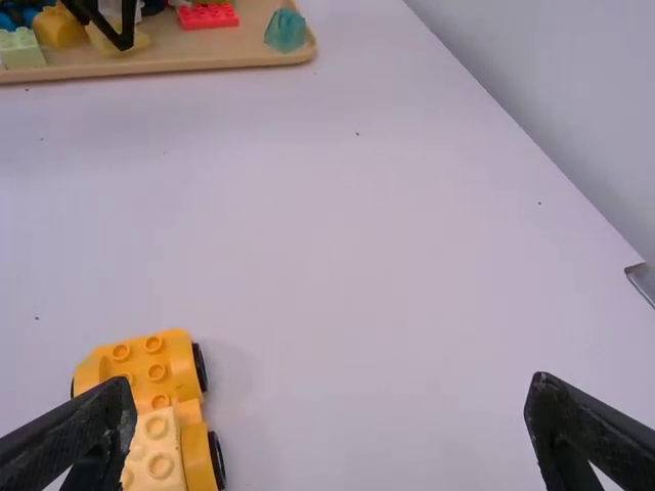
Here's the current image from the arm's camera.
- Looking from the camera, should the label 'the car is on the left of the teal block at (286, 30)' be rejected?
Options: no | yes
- no
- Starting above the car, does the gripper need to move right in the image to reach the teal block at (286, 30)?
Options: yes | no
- yes
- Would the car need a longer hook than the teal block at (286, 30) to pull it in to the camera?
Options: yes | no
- no
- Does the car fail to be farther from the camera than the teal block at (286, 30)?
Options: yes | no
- yes
